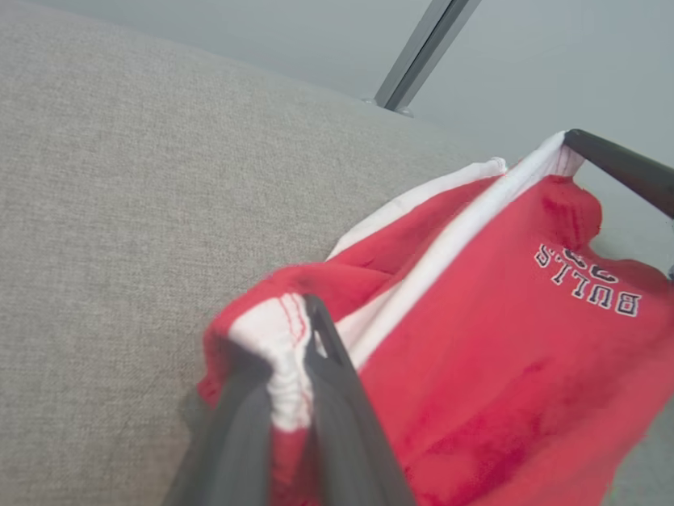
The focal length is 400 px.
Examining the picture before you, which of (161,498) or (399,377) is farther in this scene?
(399,377)

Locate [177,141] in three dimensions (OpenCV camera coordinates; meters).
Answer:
(-0.080, -0.056, 0.195)

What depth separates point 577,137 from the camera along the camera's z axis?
29.2 cm

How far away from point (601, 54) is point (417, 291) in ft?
2.531

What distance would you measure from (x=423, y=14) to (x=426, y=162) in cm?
39.2

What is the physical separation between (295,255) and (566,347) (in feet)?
0.453

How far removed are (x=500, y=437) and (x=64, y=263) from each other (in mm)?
171

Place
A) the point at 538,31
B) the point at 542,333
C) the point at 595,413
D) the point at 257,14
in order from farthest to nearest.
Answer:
the point at 538,31 → the point at 257,14 → the point at 542,333 → the point at 595,413

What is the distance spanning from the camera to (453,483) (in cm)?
13.1

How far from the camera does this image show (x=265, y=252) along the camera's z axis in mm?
173

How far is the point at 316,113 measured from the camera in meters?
0.290

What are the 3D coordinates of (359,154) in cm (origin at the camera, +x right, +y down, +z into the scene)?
(1.4, -6.5, 27.1)

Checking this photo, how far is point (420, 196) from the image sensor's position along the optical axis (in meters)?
0.236

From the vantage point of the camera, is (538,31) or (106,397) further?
(538,31)

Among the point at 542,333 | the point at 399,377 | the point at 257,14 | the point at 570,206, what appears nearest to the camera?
the point at 399,377

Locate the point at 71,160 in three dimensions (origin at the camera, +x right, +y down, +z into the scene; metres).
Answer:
(-0.111, -0.039, 0.157)

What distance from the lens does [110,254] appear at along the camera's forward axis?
13.8cm

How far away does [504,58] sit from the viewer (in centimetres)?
67.6

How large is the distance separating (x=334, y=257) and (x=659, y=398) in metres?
0.160

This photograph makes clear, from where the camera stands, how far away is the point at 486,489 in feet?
0.434

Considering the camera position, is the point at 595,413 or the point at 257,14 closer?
the point at 595,413

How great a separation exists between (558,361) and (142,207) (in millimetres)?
198

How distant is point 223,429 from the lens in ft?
0.208
